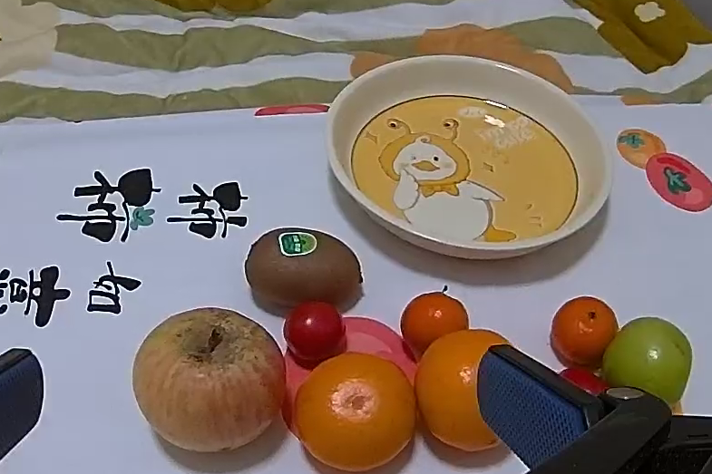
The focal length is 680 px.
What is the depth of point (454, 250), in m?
0.377
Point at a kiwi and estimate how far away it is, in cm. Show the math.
Position in the image: (297, 265)
Edge pixels: (245, 269), (359, 265)
Apparent span = √((359 − 245)² + (269 − 265)²) = 114 px
Real span ≈ 6.4 cm
Depth = focal length × real span / apparent span = 680 × 6.4 / 114 = 38.2 cm
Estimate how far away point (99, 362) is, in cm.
37.2
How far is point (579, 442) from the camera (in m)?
0.079
